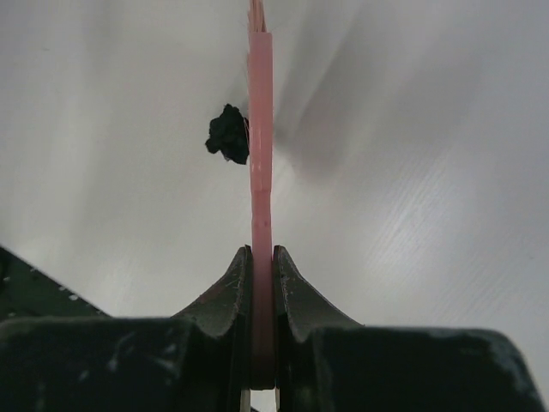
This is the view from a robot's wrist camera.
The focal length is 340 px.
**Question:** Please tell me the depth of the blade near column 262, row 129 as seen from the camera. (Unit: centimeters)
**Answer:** about 13.8 cm

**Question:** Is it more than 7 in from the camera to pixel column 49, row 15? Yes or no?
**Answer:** yes

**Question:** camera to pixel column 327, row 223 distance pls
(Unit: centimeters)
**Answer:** about 30.6 cm

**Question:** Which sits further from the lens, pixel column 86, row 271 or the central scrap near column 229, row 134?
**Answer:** pixel column 86, row 271

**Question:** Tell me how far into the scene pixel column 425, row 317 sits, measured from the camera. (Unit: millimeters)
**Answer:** about 307 mm

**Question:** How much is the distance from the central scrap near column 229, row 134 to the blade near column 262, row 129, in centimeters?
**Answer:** about 15.8 cm

